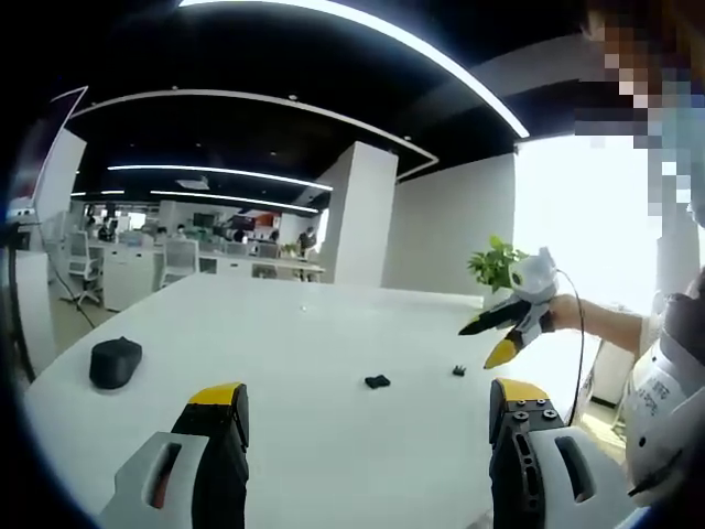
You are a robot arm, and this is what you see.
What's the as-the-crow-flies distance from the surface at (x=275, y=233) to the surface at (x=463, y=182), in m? 4.36 m
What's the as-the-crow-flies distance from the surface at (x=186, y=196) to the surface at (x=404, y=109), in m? 5.72 m
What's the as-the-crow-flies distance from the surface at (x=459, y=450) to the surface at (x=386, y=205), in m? 3.73 m
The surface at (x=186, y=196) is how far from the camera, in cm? 465 cm
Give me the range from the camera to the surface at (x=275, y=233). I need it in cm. 544 cm
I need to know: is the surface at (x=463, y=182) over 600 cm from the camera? no
